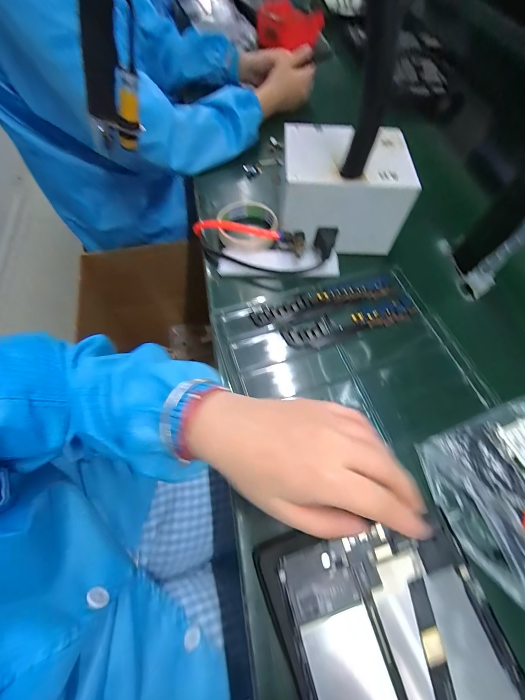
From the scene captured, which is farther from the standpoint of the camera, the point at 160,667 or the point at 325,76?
the point at 325,76

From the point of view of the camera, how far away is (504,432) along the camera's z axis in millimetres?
288

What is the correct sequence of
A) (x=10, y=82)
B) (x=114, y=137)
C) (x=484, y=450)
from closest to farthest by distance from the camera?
1. (x=484, y=450)
2. (x=114, y=137)
3. (x=10, y=82)

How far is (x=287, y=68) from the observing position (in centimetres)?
51.0

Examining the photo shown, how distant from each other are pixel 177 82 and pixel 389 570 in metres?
0.86

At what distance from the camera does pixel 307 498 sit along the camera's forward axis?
6.57 inches

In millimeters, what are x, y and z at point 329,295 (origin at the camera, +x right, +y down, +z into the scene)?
(87, -71, 386)

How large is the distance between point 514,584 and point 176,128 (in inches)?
25.86

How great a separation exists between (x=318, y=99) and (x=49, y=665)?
816 mm

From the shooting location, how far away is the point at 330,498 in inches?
6.47

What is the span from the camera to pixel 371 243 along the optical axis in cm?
40.3

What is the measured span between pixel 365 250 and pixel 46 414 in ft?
1.35

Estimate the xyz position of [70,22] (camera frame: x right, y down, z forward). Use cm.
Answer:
(-18.7, -32.0, 28.9)

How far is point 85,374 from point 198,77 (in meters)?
0.63

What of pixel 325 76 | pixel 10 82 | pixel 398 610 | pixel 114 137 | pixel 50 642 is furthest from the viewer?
pixel 325 76

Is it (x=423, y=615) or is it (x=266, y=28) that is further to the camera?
(x=266, y=28)

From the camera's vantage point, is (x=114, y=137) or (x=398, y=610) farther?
(x=114, y=137)

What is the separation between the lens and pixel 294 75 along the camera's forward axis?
1.710ft

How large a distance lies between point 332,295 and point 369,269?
0.233ft

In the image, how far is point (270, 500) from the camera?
0.18 m

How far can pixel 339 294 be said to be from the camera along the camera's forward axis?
384 millimetres

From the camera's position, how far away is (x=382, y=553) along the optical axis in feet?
0.78

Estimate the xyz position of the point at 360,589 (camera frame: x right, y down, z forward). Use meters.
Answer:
(0.075, 0.182, 0.225)
